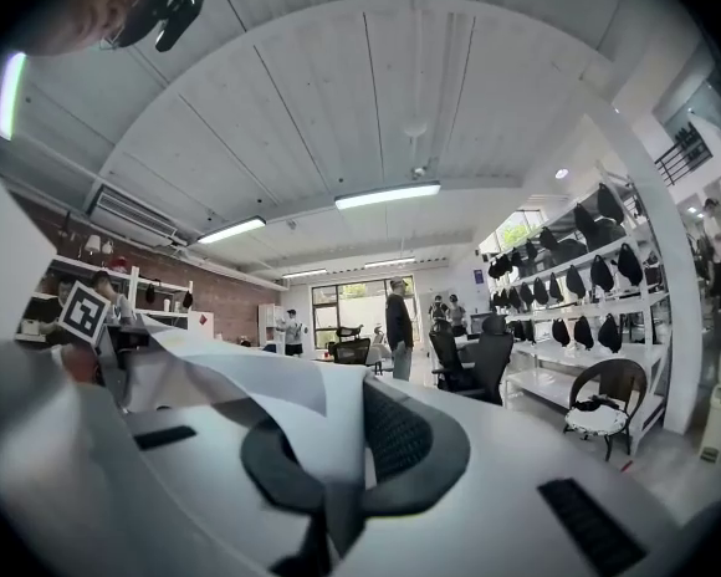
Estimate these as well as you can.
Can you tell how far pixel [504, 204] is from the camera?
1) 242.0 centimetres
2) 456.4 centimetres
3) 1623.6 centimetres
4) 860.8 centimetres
1) 242.0 centimetres
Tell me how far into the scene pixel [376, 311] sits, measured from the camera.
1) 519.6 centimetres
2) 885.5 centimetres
1) 519.6 centimetres
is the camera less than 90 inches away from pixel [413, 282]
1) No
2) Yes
1) No
